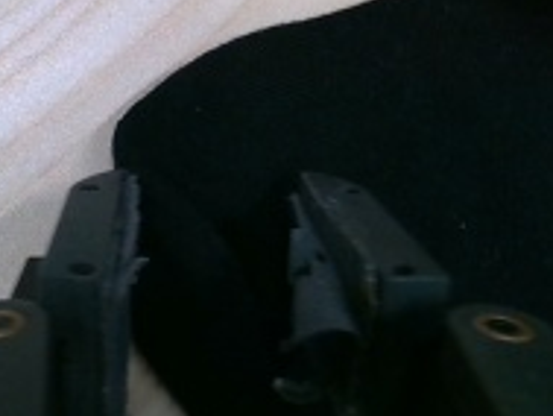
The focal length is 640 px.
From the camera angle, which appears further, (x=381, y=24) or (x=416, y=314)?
(x=381, y=24)

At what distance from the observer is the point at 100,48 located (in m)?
0.117

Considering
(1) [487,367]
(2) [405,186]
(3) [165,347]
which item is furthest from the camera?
(2) [405,186]

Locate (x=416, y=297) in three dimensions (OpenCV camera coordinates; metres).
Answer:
(0.015, 0.010, 0.075)

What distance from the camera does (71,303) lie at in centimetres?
6.9

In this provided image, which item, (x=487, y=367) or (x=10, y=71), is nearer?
(x=487, y=367)

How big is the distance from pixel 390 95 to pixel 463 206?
2.3 cm

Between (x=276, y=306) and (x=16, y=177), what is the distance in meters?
0.051

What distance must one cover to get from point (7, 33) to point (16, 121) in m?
0.018

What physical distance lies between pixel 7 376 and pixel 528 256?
0.290ft

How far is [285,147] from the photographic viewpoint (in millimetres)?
106

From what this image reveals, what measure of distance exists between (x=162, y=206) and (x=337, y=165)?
0.031m

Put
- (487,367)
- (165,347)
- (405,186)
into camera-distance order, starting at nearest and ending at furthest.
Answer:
(487,367) < (165,347) < (405,186)

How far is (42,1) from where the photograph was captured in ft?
0.379

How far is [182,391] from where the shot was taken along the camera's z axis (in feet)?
0.316

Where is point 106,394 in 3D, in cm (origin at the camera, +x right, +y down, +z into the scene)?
(-2.0, 2.2, 7.1)

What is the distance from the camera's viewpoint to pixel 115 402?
2.95 inches

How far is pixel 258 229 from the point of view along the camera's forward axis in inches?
3.97

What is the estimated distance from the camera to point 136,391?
100 millimetres

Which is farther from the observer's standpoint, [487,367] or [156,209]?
[156,209]

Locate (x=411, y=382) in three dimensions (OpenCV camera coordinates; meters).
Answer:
(0.015, 0.020, 0.077)

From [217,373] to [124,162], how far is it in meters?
0.035

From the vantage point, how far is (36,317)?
0.065m
